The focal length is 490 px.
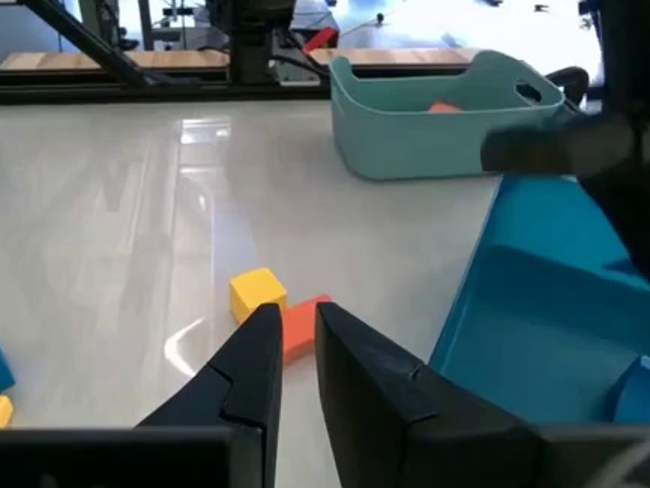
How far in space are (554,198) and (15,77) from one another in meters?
0.610

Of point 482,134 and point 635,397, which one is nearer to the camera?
point 635,397

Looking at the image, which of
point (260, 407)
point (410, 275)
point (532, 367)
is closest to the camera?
point (260, 407)

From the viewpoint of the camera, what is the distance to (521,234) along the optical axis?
0.410 m

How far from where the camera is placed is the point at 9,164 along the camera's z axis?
0.452 metres

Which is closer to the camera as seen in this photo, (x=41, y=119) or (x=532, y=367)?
(x=532, y=367)

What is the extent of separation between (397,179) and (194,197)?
7.65 inches

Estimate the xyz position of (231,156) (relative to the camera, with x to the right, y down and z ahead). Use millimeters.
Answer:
(-97, -89, 495)

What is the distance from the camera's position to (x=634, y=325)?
368mm

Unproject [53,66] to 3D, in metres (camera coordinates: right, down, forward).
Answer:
(-0.371, -0.243, 0.624)

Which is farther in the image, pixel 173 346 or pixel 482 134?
pixel 482 134

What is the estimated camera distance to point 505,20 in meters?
3.726

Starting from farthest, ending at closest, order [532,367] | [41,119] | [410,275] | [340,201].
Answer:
[41,119], [340,201], [410,275], [532,367]

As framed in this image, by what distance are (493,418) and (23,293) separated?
359 millimetres

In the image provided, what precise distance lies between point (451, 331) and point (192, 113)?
1.282 ft

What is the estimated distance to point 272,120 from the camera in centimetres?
56.2

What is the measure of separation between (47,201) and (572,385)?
0.431 meters

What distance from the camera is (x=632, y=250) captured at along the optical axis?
0.860 ft

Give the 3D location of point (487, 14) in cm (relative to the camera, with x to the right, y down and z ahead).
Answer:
(118.1, -170.2, 380.1)

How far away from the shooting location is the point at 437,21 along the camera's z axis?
3.638 m

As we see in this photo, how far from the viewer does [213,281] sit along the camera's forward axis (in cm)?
35.9

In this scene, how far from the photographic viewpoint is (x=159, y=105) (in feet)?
1.880

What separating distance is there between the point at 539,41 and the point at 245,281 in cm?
347.2
